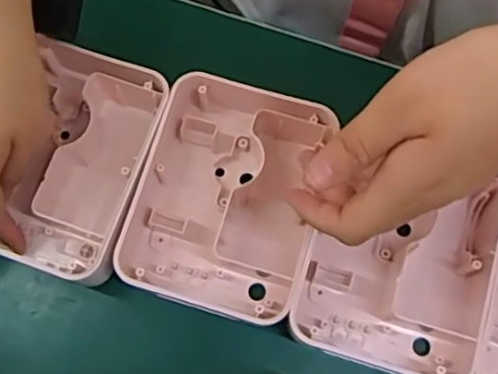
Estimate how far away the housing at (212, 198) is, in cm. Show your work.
Endpoints: (260, 88), (194, 307)
True span ≈ 13.2 cm
Span in pixels = sqrt((260 - 194)^2 + (307 - 88)^2) = 229 px
Focal length ≈ 610 px
Depth = focal length * true span / span in pixels = 610 * 13.2 / 229 = 35.2 cm
